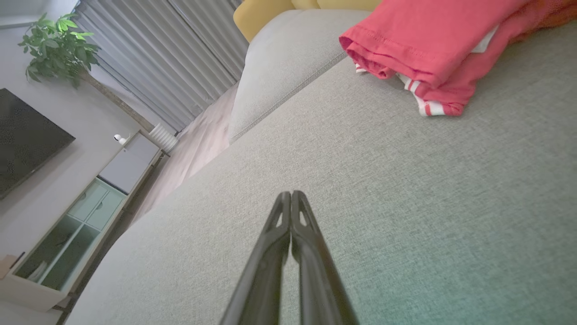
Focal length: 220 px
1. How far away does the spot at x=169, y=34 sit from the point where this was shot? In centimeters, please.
306.3 cm.
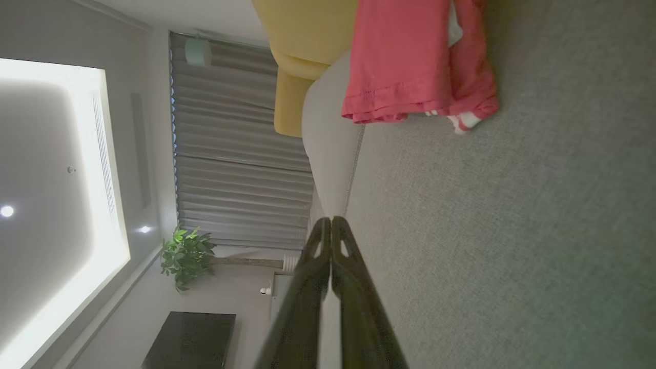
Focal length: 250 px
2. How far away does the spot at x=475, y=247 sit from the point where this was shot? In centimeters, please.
14.8 cm.
